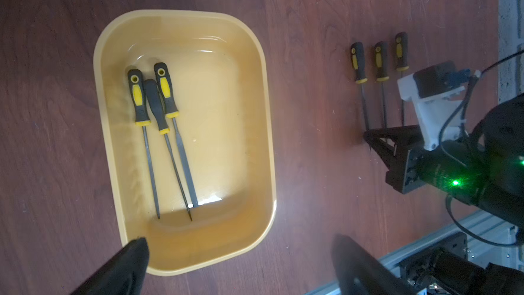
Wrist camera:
(1) How far is the storage box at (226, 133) from me, looking through this camera? In centimetres, please.
Solution: It's roughly 28.1 cm from the lens.
(2) Does the storage box appear on the left or right relative to the tool tip?
Solution: For the storage box, it's left.
